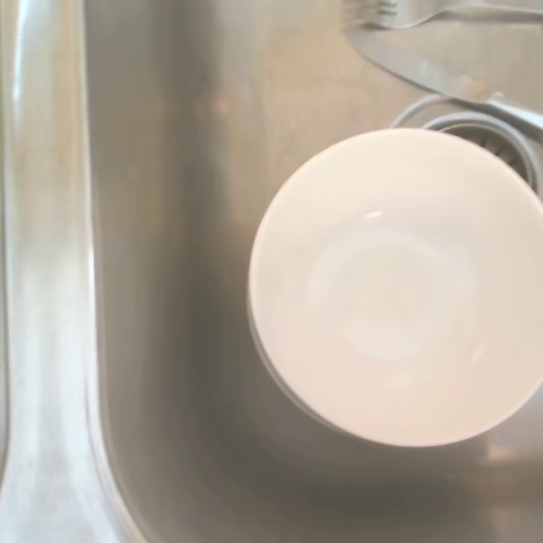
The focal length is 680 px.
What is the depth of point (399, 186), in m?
0.338
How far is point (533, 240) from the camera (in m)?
0.331
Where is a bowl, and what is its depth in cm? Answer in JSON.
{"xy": [408, 286], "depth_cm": 35.1}
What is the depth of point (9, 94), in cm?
22.5
